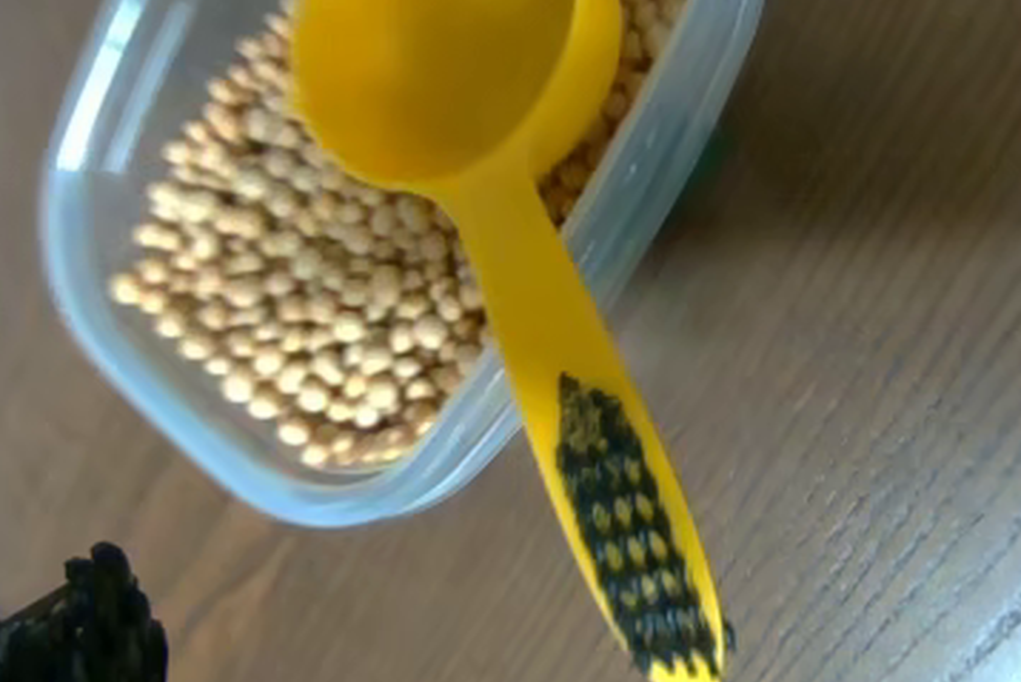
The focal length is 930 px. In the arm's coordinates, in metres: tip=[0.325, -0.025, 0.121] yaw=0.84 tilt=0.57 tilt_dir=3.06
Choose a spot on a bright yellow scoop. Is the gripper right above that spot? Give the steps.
Bright yellow scoop: at (460, 7)
Spot straight below the gripper: (711, 523)
Offset right in the image ≈ -0.057 m
Offset up in the image ≈ 0.093 m
Image right, in the arm's axes = (cos(yaw), sin(yaw)) = (cos(0.84), sin(0.84)) = (0.667, 0.745)
Image up, in the arm's axes = (-sin(yaw), cos(yaw)) = (-0.745, 0.667)
Move = offset right · image right + offset up · image up = -0.057 · (0.667, 0.745) + 0.093 · (-0.745, 0.667) = (-0.107, 0.020) m
Goal = tip + move = (0.325, -0.025) + (-0.107, 0.020) = (0.218, -0.005) m
Distance to move = √((-0.107)² + 0.020²) = 0.109 m
Lined up (within 0.02 m)? 0.109 ≥ 0.02, so no
